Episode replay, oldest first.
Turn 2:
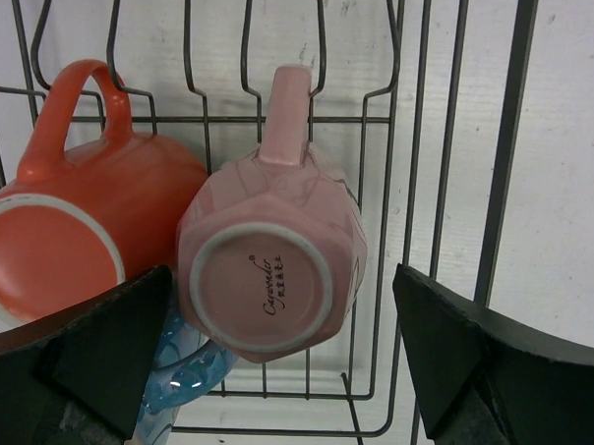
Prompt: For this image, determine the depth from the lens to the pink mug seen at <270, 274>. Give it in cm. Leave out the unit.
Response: 12.5

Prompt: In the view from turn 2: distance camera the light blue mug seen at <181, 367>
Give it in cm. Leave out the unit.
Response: 15.9

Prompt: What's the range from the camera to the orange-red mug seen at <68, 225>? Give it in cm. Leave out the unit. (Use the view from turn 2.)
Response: 13.1

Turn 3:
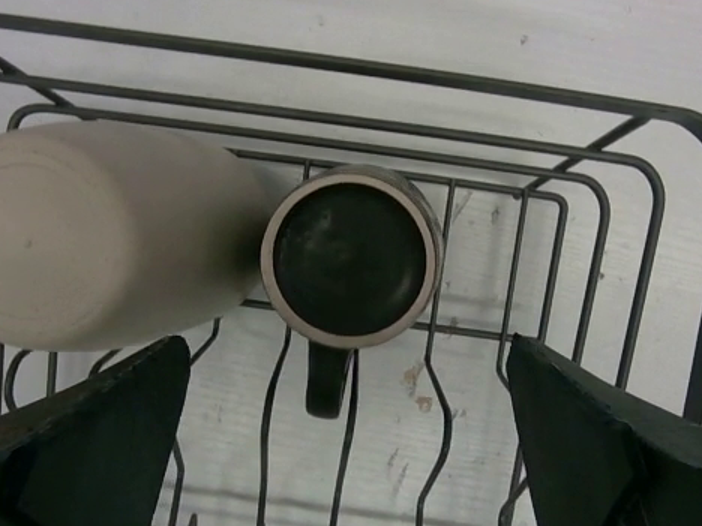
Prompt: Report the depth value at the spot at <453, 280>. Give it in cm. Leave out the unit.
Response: 26.3

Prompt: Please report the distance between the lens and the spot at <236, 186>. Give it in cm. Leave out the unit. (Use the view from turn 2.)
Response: 12.9

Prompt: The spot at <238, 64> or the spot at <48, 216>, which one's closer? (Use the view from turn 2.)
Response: spot at <48, 216>

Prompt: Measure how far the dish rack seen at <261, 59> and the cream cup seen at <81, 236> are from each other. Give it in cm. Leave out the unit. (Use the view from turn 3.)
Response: 6.3

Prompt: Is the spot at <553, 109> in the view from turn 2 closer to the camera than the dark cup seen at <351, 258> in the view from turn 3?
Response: No.

